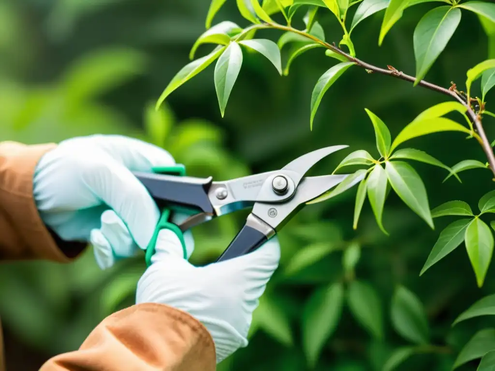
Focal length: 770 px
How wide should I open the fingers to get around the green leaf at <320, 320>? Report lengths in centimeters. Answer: About 3.2cm
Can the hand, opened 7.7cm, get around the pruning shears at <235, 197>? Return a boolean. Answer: True
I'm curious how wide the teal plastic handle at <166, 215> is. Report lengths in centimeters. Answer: About 1.9cm
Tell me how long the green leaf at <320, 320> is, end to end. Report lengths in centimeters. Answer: About 7.4cm
